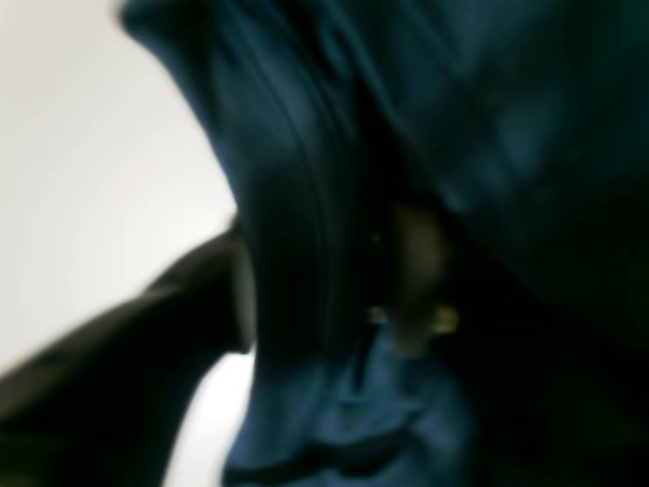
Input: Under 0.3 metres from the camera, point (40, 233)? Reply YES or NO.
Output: YES
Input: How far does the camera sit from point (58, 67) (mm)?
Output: ~116 millimetres
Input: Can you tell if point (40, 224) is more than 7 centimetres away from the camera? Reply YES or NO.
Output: YES
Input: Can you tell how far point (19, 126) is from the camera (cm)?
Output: ~12.3 centimetres
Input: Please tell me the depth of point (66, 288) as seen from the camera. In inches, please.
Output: ~5.2 inches
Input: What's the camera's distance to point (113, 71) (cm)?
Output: ~11.4 centimetres
